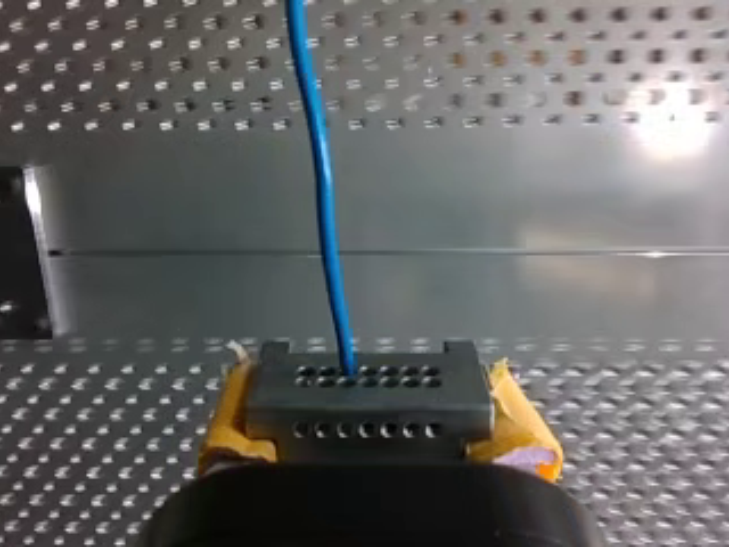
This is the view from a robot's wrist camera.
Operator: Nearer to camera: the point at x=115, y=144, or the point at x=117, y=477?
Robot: The point at x=115, y=144.
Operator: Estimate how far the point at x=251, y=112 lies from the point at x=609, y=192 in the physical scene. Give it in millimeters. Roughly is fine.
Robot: Roughly 193 mm.
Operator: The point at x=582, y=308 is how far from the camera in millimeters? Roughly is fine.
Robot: Roughly 385 mm.
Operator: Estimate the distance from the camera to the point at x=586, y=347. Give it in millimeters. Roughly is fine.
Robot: Roughly 391 mm.
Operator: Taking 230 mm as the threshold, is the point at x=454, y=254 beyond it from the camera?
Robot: Yes.
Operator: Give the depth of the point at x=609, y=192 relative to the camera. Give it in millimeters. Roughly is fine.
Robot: Roughly 367 mm.
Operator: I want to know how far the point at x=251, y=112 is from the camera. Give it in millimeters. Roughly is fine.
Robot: Roughly 360 mm.
